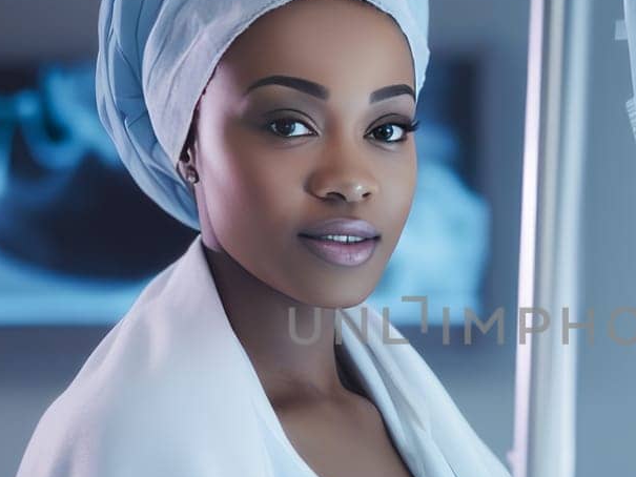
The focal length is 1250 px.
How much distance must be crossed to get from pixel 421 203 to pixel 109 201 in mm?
625

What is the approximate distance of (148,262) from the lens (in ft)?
8.58

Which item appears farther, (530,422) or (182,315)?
(182,315)

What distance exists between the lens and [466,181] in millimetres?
2549

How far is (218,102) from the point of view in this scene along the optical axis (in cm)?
105

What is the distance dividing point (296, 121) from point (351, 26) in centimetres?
9

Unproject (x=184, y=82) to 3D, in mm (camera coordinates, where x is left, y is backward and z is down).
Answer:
(107, -1072, -128)

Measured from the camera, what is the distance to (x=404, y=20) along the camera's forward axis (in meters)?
1.06

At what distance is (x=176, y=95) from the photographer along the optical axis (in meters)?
1.09

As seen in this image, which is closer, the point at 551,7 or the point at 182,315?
the point at 551,7

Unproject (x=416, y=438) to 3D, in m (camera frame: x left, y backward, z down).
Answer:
(-0.09, -1.10, 0.18)

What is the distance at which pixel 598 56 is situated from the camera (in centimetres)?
256

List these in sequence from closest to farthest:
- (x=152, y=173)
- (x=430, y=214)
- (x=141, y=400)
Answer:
(x=141, y=400)
(x=152, y=173)
(x=430, y=214)

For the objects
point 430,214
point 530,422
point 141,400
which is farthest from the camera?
point 430,214

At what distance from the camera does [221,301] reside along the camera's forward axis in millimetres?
1077

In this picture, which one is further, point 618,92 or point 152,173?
point 618,92

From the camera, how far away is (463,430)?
44.7 inches

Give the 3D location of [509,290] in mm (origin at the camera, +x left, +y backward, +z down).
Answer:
(-397, -2580, 107)

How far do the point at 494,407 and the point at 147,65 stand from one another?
1652mm

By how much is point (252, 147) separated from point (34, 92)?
1735 millimetres

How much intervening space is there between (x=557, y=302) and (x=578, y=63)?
8 cm

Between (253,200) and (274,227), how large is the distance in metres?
0.03

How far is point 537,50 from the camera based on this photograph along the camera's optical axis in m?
0.43
